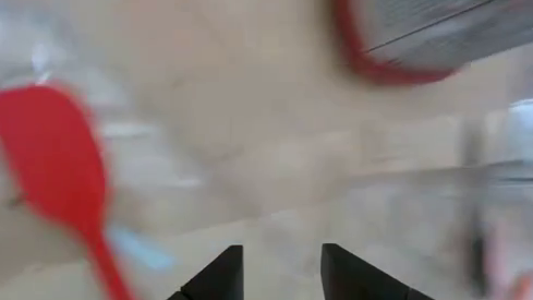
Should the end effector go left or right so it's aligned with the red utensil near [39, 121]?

Left.

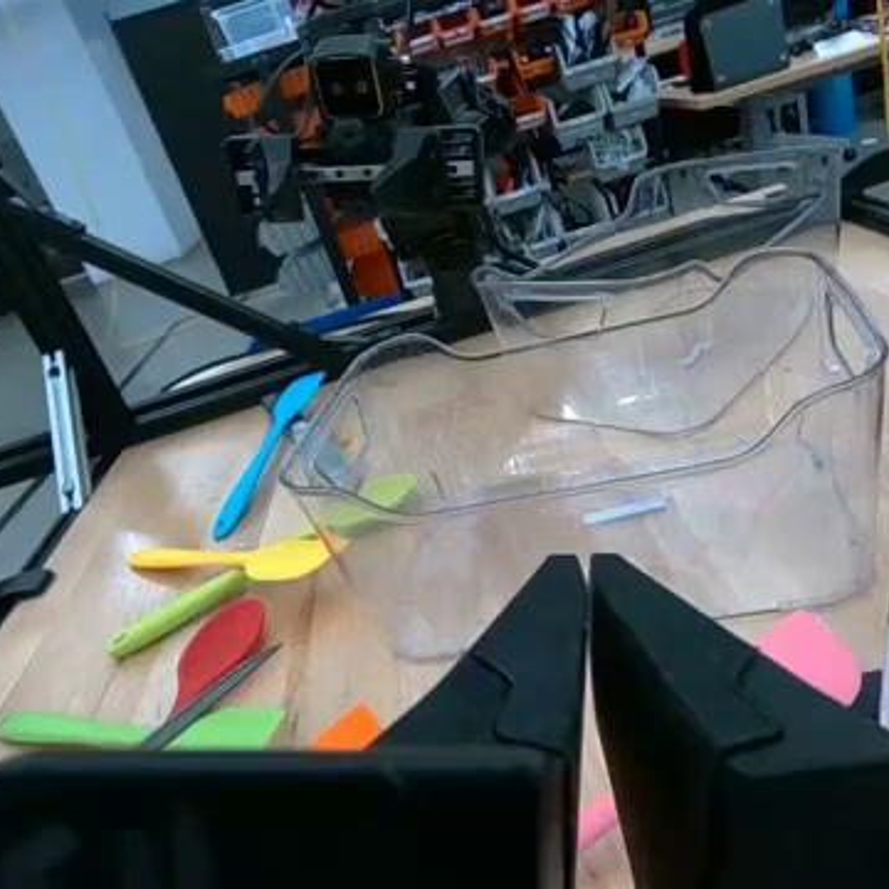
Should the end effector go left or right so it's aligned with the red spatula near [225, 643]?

Left.

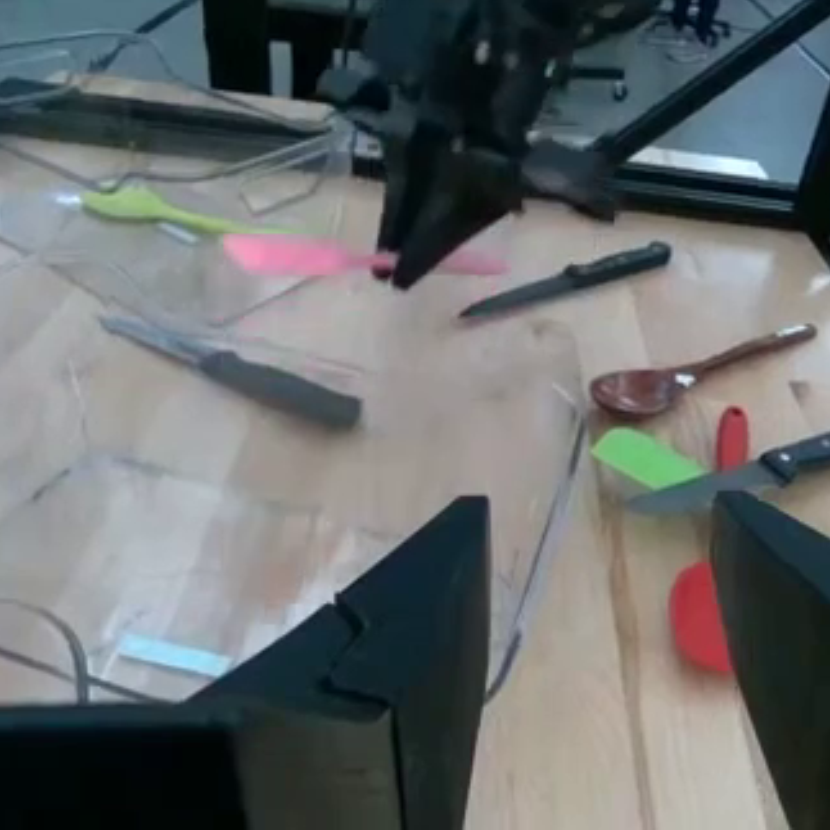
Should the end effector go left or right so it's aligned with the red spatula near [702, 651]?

Right.

